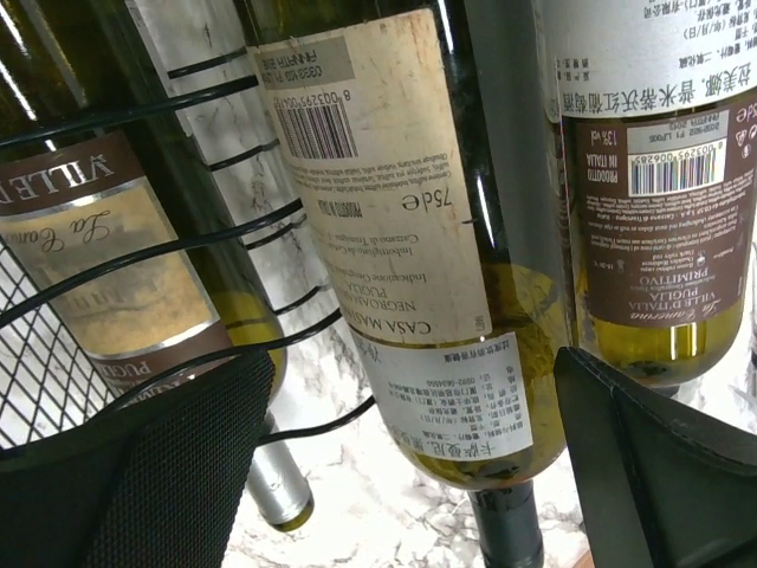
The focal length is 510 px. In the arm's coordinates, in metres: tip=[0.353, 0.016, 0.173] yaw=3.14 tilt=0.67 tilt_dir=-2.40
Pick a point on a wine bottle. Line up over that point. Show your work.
Wine bottle: pixel (400, 94)
Spot straight below the gripper: (410, 355)
Offset right in the picture ≈ -0.008 m
Offset up in the picture ≈ 0.072 m
Picture right, in the arm's axes = (cos(yaw), sin(yaw)) = (cos(3.14), sin(3.14)) = (-1.000, 0.002)
Picture up, in the arm's axes = (-sin(yaw), cos(yaw)) = (-0.002, -1.000)
Move = offset right × picture right + offset up × picture up = -0.008 × (-1.000, 0.002) + 0.072 × (-0.002, -1.000) = (0.008, -0.072) m
Goal = tip + move = (0.353, 0.016) + (0.008, -0.072) = (0.361, -0.056) m
Length of the move = √(0.008² + (-0.072)²) = 0.072 m
Lined up before the move (within 0.02 m)? 0.072 ≥ 0.02, so no
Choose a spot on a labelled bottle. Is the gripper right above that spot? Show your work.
Labelled bottle: pixel (94, 194)
Spot straight below the gripper: (410, 355)
Offset right in the picture ≈ -0.070 m
Offset up in the picture ≈ 0.040 m
Picture right, in the arm's axes = (cos(yaw), sin(yaw)) = (cos(3.14), sin(3.14)) = (-1.000, 0.002)
Picture up, in the arm's axes = (-sin(yaw), cos(yaw)) = (-0.002, -1.000)
Move = offset right × picture right + offset up × picture up = -0.070 × (-1.000, 0.002) + 0.040 × (-0.002, -1.000) = (0.070, -0.040) m
Goal = tip + move = (0.353, 0.016) + (0.070, -0.040) = (0.423, -0.024) m
Length of the move = √(0.070² + (-0.040)²) = 0.081 m
Lined up (within 0.02 m)? 0.081 ≥ 0.02, so no
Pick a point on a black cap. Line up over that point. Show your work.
Black cap: pixel (505, 514)
Spot straight below the gripper: (410, 355)
Offset right in the picture ≈ 0.046 m
Offset up in the picture ≈ -0.096 m
Picture right, in the arm's axes = (cos(yaw), sin(yaw)) = (cos(3.14), sin(3.14)) = (-1.000, 0.002)
Picture up, in the arm's axes = (-sin(yaw), cos(yaw)) = (-0.002, -1.000)
Move = offset right × picture right + offset up × picture up = 0.046 × (-1.000, 0.002) + (-0.096) × (-0.002, -1.000) = (-0.046, 0.096) m
Goal = tip + move = (0.353, 0.016) + (-0.046, 0.096) = (0.307, 0.112) m
Length of the move = √((-0.046)² + 0.096²) = 0.106 m
Lined up before the move (within 0.02 m)? 0.106 ≥ 0.02, so no
